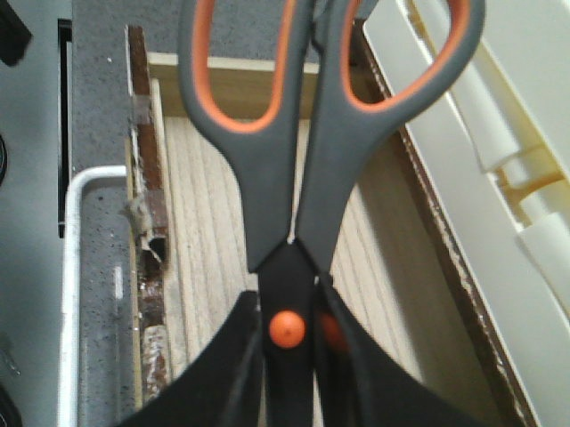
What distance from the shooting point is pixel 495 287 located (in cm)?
20.6

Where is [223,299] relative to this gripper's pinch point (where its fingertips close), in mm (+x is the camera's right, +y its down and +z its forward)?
(-37, 23, 133)

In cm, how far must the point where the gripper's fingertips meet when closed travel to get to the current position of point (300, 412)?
2.5

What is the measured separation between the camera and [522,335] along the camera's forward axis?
194 mm

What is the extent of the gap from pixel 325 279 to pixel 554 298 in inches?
4.82

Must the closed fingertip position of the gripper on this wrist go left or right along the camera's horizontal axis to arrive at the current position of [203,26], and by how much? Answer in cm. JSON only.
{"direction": "left", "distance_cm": 2.3}

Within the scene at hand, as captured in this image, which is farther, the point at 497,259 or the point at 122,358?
the point at 122,358

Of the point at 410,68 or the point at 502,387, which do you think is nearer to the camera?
the point at 502,387

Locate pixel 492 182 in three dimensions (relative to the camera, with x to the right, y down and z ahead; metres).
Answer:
(0.099, -0.010, 0.209)

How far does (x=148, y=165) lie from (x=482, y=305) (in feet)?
0.575

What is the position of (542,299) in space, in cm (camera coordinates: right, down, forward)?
(10.9, 4.0, 18.6)

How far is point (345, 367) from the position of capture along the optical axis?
0.258 ft

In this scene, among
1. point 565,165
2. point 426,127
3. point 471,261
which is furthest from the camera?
point 426,127

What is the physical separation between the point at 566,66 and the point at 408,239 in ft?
0.572

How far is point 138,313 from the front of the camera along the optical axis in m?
0.191

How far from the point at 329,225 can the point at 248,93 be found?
226mm

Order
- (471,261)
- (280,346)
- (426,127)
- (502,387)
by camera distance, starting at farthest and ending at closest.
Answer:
(426,127) → (471,261) → (502,387) → (280,346)

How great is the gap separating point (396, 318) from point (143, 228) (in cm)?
17.9

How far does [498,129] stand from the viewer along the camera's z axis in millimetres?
203

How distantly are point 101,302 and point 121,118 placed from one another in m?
0.191

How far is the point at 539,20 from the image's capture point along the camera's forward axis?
0.187m

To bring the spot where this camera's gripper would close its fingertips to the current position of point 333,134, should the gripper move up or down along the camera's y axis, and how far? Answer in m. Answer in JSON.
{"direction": "up", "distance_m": 0.049}

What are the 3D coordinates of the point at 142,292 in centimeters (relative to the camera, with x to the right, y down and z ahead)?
(-6.2, 4.0, 19.6)

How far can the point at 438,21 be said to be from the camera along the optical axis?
0.248 metres

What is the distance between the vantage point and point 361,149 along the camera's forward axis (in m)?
0.113

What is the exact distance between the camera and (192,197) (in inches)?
10.94

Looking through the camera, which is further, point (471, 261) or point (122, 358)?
point (122, 358)
